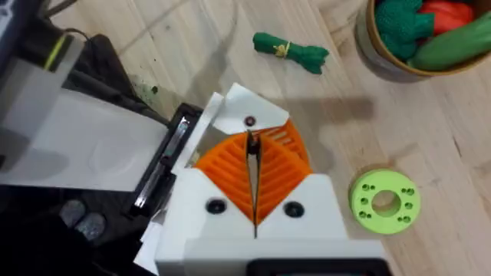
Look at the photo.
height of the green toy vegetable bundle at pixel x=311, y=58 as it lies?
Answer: ~1.9 cm
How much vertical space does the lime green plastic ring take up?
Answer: ~2.1 cm
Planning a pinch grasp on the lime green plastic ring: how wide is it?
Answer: ~9.2 cm
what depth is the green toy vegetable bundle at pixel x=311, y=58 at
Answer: ~37.4 cm
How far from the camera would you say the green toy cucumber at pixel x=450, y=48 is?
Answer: ~28.8 cm
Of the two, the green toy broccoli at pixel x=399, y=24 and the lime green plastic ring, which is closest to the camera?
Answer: The green toy broccoli
